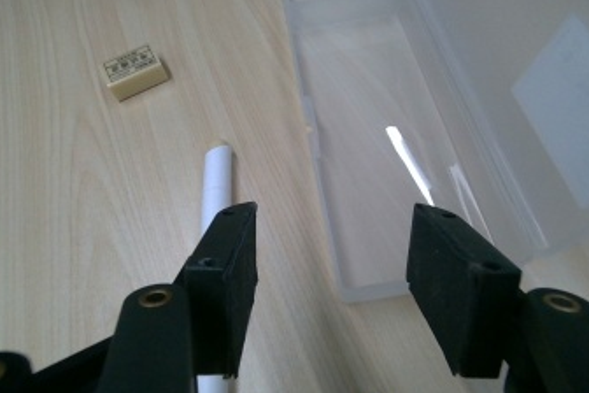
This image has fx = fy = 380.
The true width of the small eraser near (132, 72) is 3.1 cm.
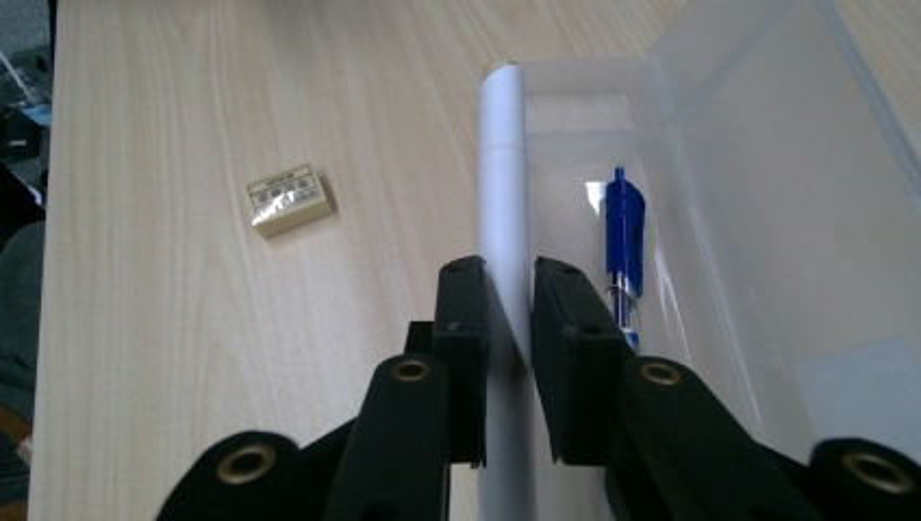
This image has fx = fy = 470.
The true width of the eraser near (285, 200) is 3.1 cm.
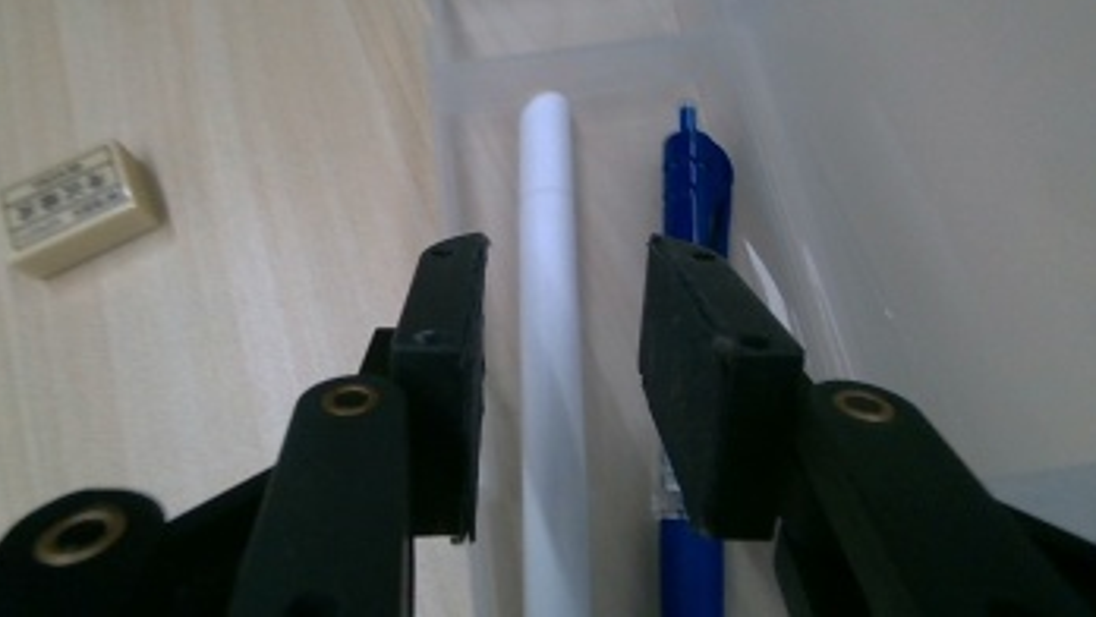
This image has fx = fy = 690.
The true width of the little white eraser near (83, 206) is 2.4 cm.
